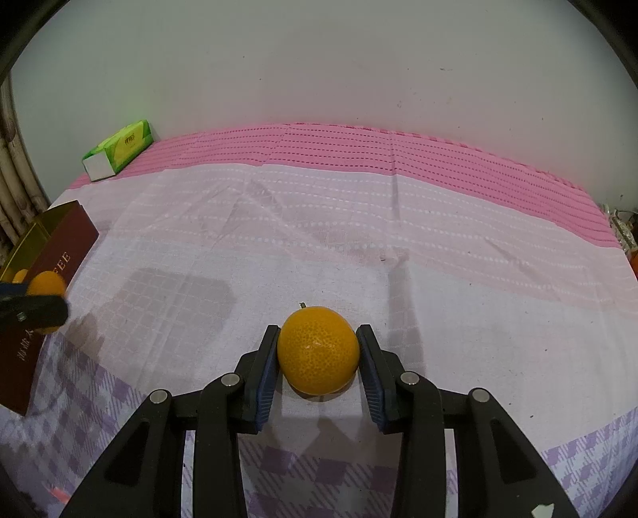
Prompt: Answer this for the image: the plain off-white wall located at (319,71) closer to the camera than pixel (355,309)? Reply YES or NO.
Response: NO.

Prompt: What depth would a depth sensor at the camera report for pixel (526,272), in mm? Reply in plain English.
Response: The camera sees pixel (526,272) at a depth of 148 millimeters.

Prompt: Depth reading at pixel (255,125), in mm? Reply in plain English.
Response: The distance from the camera to pixel (255,125) is 337 millimeters.

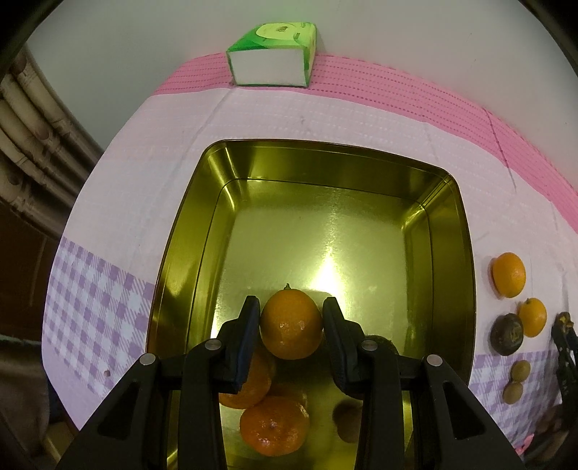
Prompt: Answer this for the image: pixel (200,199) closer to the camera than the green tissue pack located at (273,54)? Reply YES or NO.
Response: YES.

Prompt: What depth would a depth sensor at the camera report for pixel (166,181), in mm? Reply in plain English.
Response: The camera sees pixel (166,181) at a depth of 181 millimeters.

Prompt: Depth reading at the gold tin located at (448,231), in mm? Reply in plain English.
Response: The distance from the camera to the gold tin located at (448,231) is 125 millimeters.

